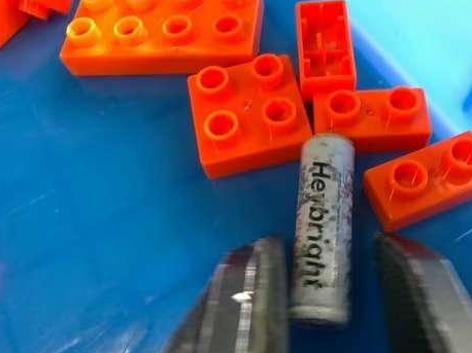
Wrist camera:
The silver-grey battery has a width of 0.5 inches.
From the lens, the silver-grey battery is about 3.6 inches away.
